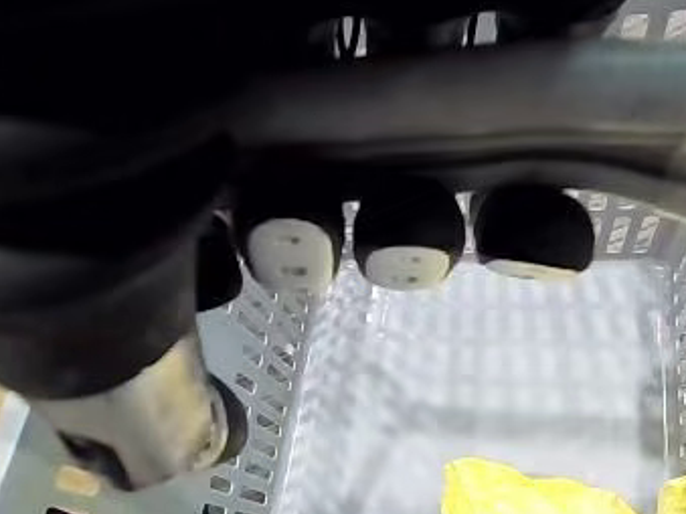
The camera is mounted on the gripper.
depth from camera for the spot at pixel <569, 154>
3.0 inches

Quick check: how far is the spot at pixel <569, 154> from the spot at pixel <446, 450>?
10.7 inches

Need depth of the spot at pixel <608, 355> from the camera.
12.6 inches

